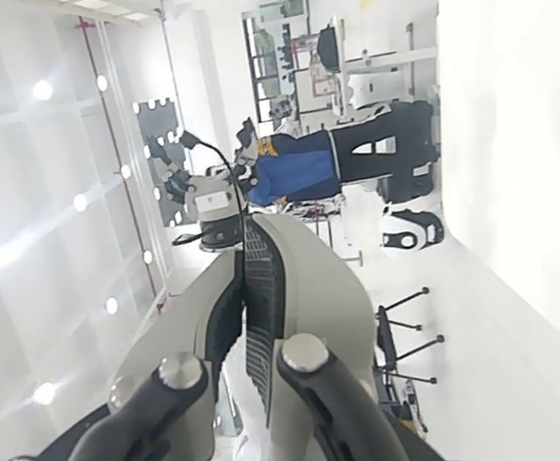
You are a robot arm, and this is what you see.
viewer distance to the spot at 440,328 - 11.4 feet
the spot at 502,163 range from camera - 1.7 feet
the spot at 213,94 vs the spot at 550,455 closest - The spot at 550,455
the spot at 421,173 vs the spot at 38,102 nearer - The spot at 421,173
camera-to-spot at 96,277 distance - 21.8 feet
